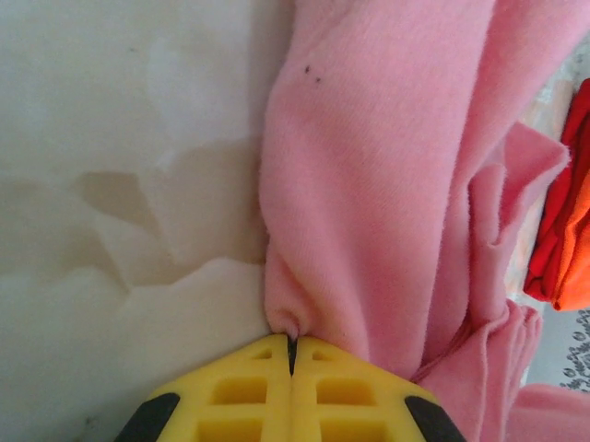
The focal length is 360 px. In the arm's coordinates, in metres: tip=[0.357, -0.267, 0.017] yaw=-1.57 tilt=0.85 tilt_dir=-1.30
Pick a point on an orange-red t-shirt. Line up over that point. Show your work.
Orange-red t-shirt: pixel (561, 231)
Going straight down, the gripper lands at: (284, 352)
Gap right in the picture: about 0.340 m
Gap up in the picture: about -0.031 m (measured parallel to the ground, though from here the point appears above the landing spot)
Picture right, in the arm's axes = (cos(yaw), sin(yaw)) = (cos(-1.57), sin(-1.57)) = (0.001, -1.000)
Picture up, in the arm's axes = (-sin(yaw), cos(yaw)) = (1.000, 0.001)
Move = gap right * picture right + gap up * picture up = 0.340 * (0.001, -1.000) + (-0.031) * (1.000, 0.001) = (-0.031, -0.340) m
New position = tip + move = (0.357, -0.267) + (-0.031, -0.340) = (0.326, -0.607) m
Distance to move = sqrt((-0.031)^2 + (-0.340)^2) = 0.341 m
Lined up before moving (within 0.02 m)? 0.341 >= 0.02, so no
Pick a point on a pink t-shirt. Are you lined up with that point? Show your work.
Pink t-shirt: pixel (369, 157)
Going straight down, the gripper lands at: (284, 352)
Gap right in the picture: about 0.001 m
Gap up in the picture: about 0.052 m
Picture right, in the arm's axes = (cos(yaw), sin(yaw)) = (cos(-1.57), sin(-1.57)) = (0.001, -1.000)
Picture up, in the arm's axes = (-sin(yaw), cos(yaw)) = (1.000, 0.001)
Move = gap right * picture right + gap up * picture up = 0.001 * (0.001, -1.000) + 0.052 * (1.000, 0.001) = (0.052, -0.001) m
New position = tip + move = (0.357, -0.267) + (0.052, -0.001) = (0.409, -0.268) m
Distance to move = sqrt(0.052^2 + (-0.001)^2) = 0.052 m
Lined up (within 0.02 m)? 0.052 >= 0.02, so no
